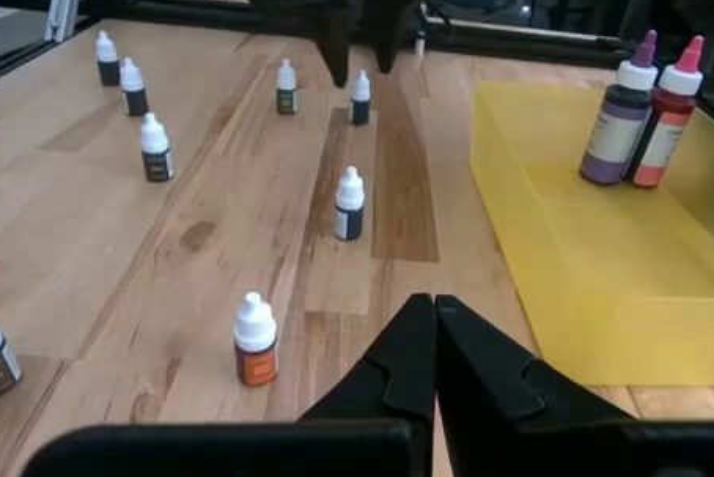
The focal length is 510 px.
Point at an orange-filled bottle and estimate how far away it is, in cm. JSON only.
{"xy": [257, 325], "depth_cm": 22.5}
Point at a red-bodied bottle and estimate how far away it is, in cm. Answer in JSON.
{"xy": [680, 84], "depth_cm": 38.7}
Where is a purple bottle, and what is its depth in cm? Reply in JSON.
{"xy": [623, 114], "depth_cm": 39.9}
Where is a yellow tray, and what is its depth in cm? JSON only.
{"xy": [655, 271], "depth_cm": 34.1}
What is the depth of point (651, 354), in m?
0.243
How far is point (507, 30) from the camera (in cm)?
75.0
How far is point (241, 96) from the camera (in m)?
0.516
